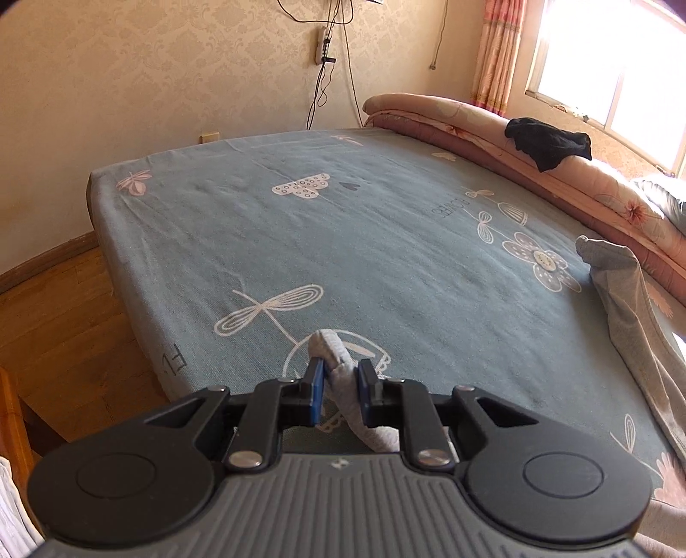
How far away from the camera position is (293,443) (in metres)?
0.214

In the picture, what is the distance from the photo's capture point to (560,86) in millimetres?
1666

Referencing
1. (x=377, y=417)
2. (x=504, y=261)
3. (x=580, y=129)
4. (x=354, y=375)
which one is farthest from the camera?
(x=580, y=129)

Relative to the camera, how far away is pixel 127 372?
0.702 metres

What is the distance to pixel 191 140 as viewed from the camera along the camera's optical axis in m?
1.137

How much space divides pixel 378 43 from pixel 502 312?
1.879 meters

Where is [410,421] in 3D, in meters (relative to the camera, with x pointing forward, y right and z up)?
(0.075, 0.018, -0.034)

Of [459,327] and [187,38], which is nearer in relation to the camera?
[459,327]

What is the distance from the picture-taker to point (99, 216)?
411 mm

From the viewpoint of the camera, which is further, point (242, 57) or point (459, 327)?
point (242, 57)

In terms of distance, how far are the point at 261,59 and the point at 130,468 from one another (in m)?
1.528

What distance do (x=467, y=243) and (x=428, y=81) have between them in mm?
2210

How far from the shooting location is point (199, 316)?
296 millimetres

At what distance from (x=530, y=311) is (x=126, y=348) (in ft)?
3.115

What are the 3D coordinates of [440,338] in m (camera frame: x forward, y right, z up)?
(0.320, 0.105, -0.051)

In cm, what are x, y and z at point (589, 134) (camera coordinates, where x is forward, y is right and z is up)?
(161.6, 185.7, 114.8)

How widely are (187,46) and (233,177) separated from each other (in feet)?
2.865

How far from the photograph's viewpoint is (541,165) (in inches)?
30.15

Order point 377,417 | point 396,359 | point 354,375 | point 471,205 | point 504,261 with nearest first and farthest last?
1. point 377,417
2. point 354,375
3. point 396,359
4. point 504,261
5. point 471,205

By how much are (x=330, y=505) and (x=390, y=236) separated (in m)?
0.436

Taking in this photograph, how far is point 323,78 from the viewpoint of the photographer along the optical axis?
1.393m

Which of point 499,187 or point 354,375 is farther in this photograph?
point 499,187

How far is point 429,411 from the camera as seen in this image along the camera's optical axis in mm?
80
